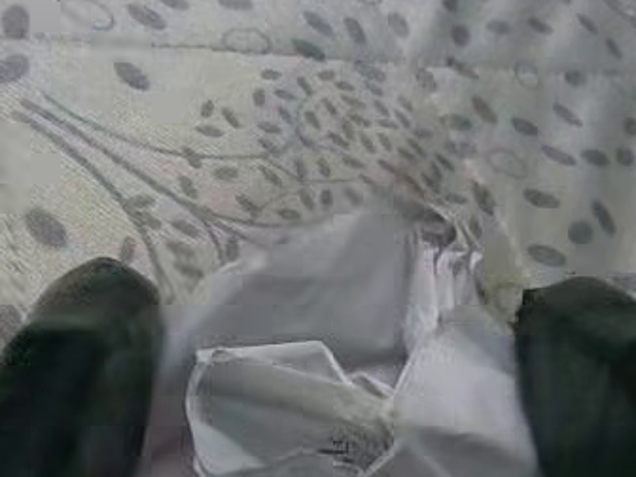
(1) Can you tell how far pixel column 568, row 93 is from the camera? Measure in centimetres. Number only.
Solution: 21
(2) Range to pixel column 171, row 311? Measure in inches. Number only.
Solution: 5
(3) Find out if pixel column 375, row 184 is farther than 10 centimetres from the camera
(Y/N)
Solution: Y
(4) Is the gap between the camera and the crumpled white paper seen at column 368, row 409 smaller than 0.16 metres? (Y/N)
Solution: Y
